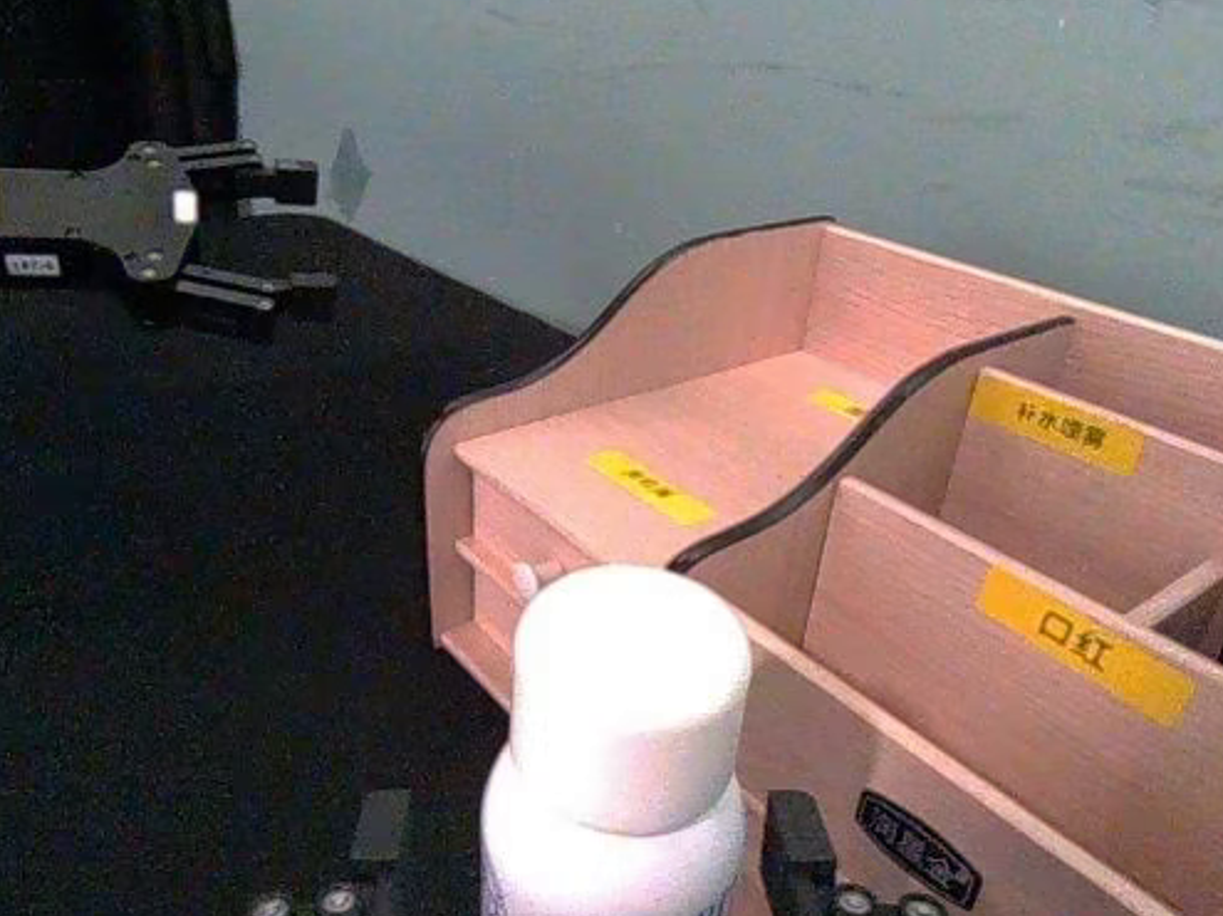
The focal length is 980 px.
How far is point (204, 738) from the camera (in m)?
0.320
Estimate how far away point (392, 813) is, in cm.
15.2
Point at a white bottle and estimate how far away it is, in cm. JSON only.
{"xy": [612, 798], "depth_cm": 13.7}
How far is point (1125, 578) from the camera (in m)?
0.272
